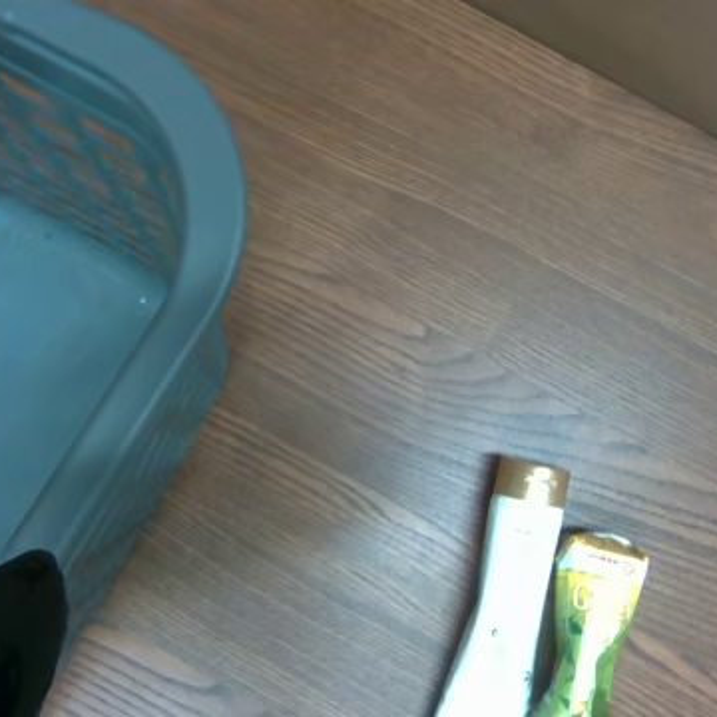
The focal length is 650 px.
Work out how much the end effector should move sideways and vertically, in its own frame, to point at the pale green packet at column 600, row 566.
right by 134 mm, down by 232 mm
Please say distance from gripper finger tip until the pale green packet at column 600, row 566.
364 mm
